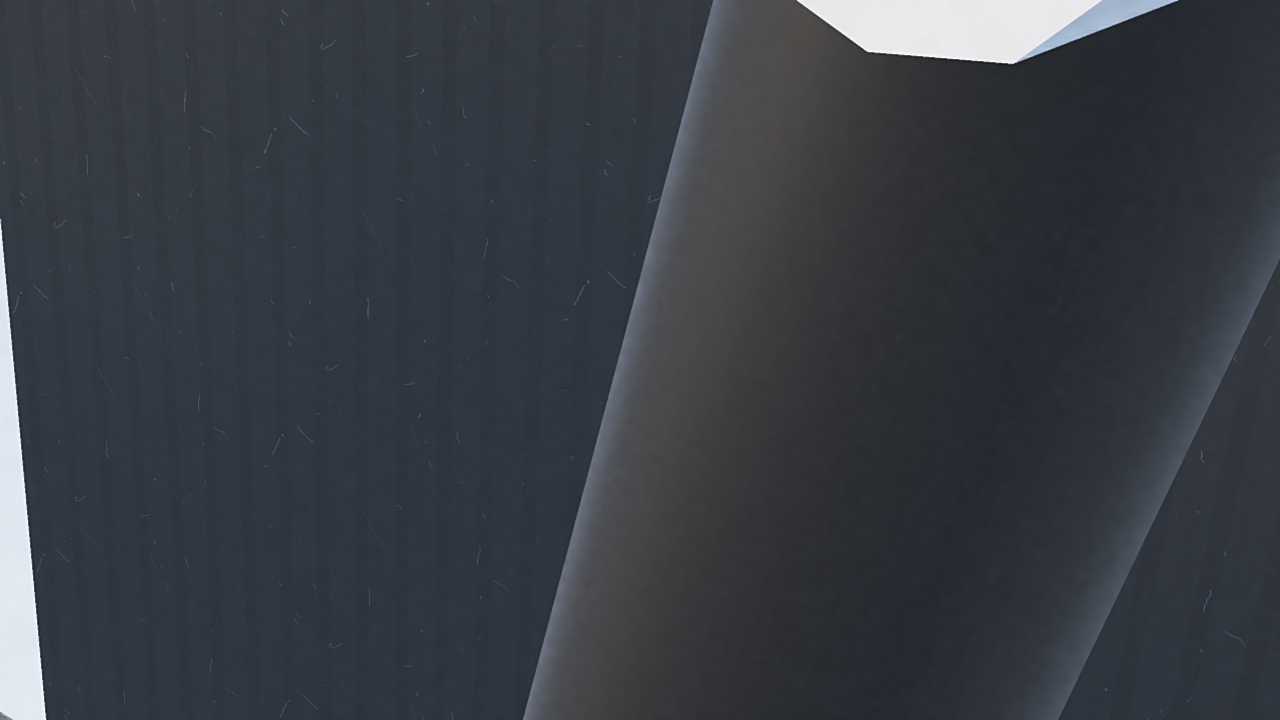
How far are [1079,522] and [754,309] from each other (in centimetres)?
5.2

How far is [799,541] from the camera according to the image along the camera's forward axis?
1.335ft

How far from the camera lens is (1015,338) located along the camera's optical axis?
372 mm

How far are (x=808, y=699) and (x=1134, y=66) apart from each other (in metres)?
0.122

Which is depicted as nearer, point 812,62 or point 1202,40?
point 1202,40

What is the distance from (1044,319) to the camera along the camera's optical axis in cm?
36.9

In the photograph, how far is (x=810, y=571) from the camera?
0.409m

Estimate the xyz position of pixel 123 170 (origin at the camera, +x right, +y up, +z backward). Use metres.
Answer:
(-0.217, 0.080, -1.323)

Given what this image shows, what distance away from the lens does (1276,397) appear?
1.005 m

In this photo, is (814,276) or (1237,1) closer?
(1237,1)

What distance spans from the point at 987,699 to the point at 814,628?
3.0cm

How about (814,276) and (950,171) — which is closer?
(950,171)

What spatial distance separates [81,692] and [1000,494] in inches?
47.60

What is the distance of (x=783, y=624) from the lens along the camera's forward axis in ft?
1.372

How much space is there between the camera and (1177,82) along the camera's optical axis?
0.342 m

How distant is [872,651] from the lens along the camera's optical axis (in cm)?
41.9

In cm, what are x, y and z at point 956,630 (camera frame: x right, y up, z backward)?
(4.2, -3.6, -41.5)

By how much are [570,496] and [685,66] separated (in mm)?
222

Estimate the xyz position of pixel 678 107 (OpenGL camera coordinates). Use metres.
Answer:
(0.014, 0.089, -1.106)

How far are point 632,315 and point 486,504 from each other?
2.793ft

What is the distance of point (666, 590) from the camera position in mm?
430
